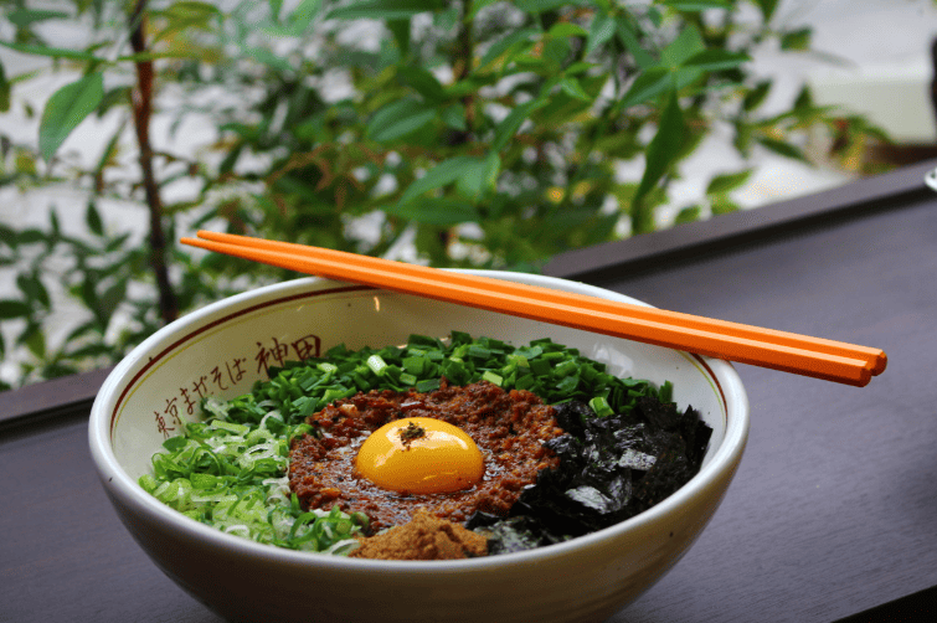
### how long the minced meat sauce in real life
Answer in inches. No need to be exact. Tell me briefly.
4 in, roughly.

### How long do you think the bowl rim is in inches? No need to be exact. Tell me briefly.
Around 7 in long.

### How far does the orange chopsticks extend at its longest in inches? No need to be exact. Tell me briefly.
Estimated 9 in.

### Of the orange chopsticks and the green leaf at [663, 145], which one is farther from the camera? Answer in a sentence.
The more distant is the green leaf.

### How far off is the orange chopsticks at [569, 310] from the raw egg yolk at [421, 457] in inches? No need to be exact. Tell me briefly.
approx 3 in

